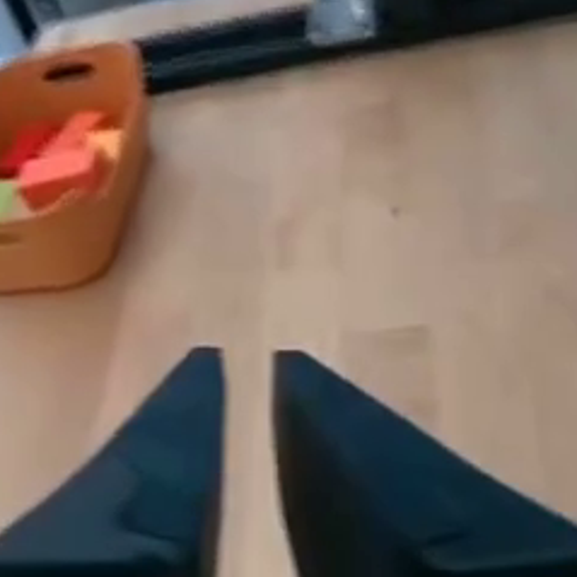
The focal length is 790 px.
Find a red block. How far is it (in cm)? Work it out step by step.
Location: (66, 170)
Endpoints: (21, 191), (102, 159)
Span in pixels = √((102 - 21)² + (191 - 159)²) = 87 px
Real span ≈ 6.2 cm
Depth = focal length × real span / span in pixels = 790 × 6.2 / 87 = 56.3 cm
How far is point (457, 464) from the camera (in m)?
0.072
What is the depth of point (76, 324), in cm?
51.7
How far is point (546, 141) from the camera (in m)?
0.500
